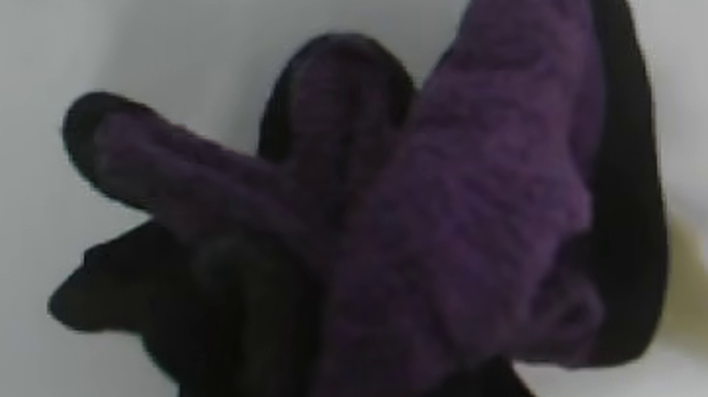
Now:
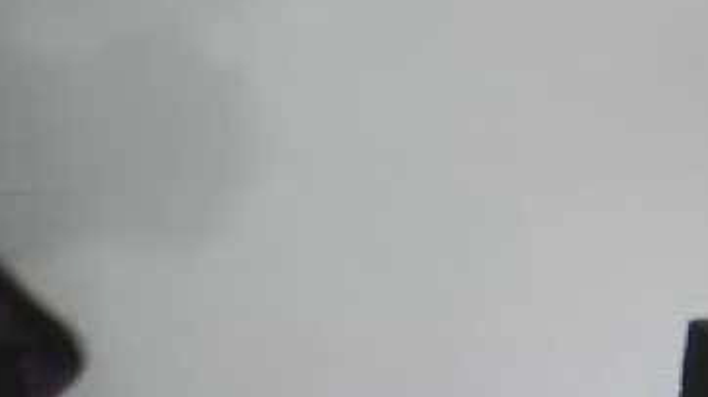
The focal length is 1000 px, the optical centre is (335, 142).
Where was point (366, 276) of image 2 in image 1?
out of view
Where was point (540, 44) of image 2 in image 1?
out of view
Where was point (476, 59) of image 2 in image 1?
out of view
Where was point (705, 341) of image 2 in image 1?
on the gripper
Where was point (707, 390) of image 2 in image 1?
on the gripper
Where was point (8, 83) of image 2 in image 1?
out of view
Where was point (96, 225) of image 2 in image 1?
out of view
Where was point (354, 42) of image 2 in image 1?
out of view
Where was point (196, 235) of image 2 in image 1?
out of view
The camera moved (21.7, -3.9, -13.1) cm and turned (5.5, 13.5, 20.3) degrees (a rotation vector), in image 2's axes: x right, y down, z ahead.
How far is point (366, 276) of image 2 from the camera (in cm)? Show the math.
Same point in image 1: out of view, so can't triangulate
Depth ≈ 30.4 cm
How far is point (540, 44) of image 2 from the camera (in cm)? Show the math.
Same point in image 1: out of view, so can't triangulate
Depth ≈ 31.8 cm
